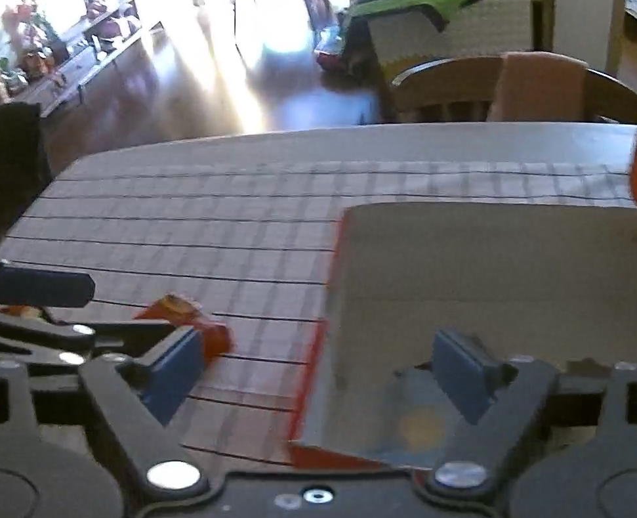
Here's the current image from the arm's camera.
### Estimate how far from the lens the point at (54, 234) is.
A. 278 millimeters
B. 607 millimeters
B

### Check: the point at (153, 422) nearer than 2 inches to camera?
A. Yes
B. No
B

